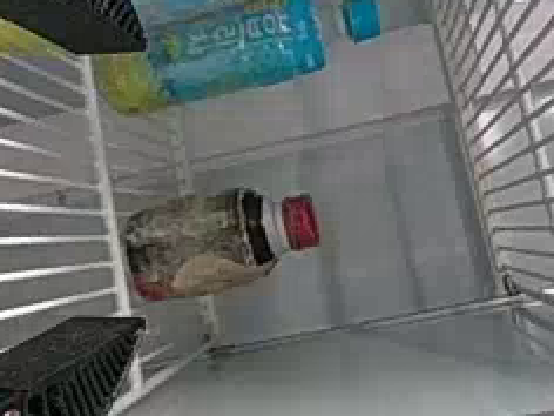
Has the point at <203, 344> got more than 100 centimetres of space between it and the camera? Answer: no
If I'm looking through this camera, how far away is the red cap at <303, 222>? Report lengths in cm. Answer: approximately 33.8 centimetres
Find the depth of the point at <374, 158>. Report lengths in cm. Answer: approximately 50.9 centimetres
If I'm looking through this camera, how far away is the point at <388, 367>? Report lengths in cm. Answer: approximately 31.1 centimetres
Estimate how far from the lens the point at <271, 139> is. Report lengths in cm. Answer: approximately 51.2 centimetres
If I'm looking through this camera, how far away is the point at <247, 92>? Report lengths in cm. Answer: approximately 51.6 centimetres
